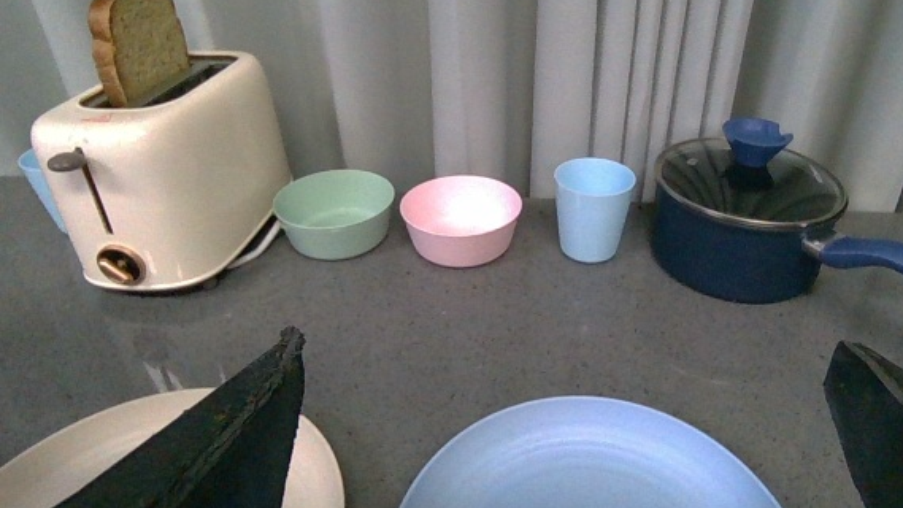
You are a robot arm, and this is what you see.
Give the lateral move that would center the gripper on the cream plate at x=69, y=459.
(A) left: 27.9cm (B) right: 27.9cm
A
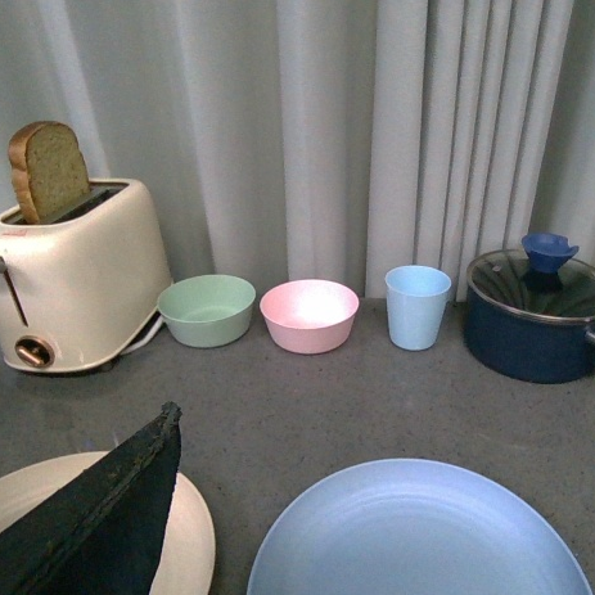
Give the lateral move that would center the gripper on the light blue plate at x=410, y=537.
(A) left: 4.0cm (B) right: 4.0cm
B
